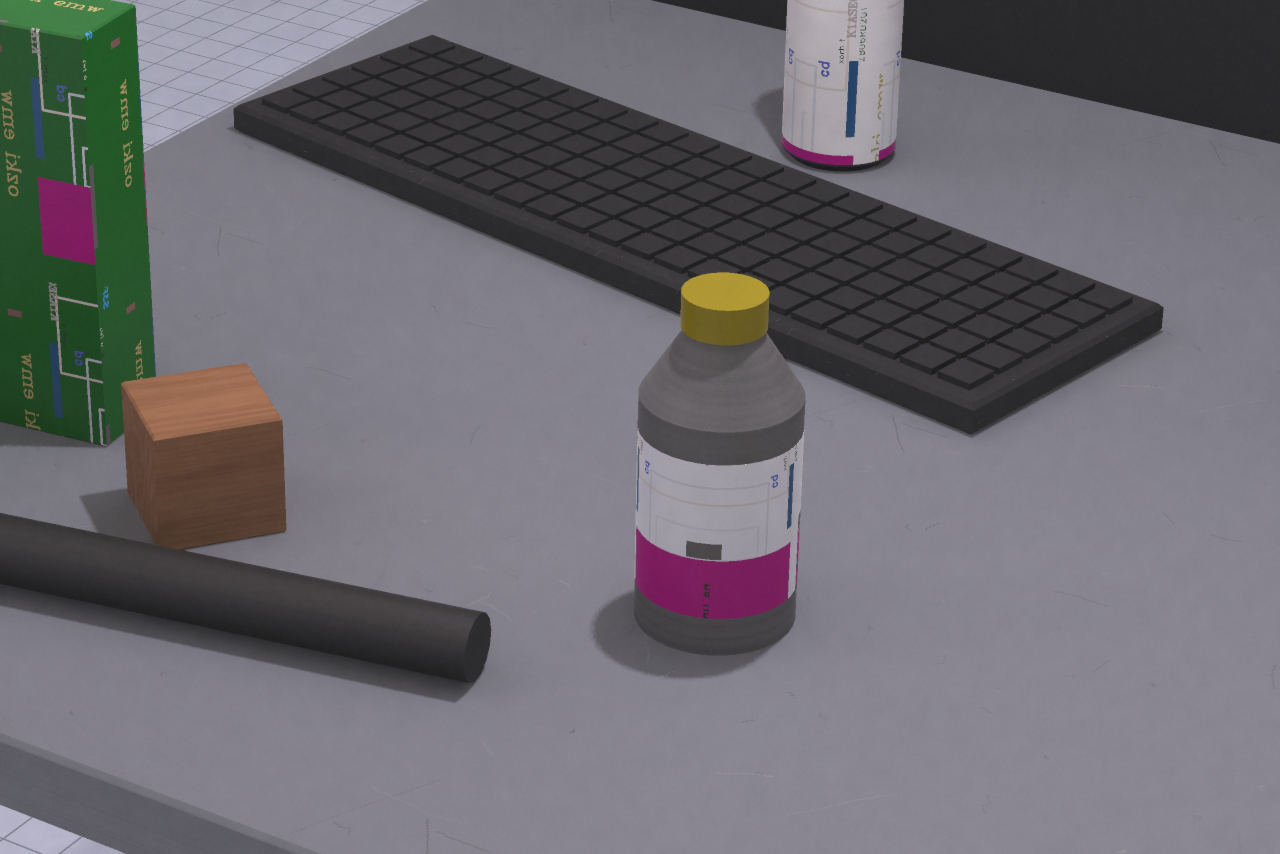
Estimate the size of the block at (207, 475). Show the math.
True span ≈ 6.6 cm
Endpoints: (191, 371), (218, 542)
Span in the image = sqrt((218 - 191)^2 + (542 - 371)^2) = 173 px
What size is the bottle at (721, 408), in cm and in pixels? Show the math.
True span ≈ 13.5 cm
Endpoints: (714, 655), (725, 273)
Span in the image = sqrt((725 - 714)^2 + (655 - 273)^2) = 382 px
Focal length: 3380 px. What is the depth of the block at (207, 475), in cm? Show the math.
Depth = focal length * true span / span in the image = 3380 * 6.6 / 173 = 128.9 cm
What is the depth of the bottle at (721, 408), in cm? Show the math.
Depth = focal length * true span / span in the image = 3380 * 13.5 / 382 = 119.5 cm
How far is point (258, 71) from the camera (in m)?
3.610
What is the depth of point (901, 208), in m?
1.486
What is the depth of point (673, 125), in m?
1.564
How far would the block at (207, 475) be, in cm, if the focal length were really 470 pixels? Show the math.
Depth = focal length * true span / span in the image = 470 * 6.6 / 173 = 17.9 cm
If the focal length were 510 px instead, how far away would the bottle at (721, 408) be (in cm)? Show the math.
Depth = focal length * true span / span in the image = 510 * 13.5 / 382 = 18.0 cm
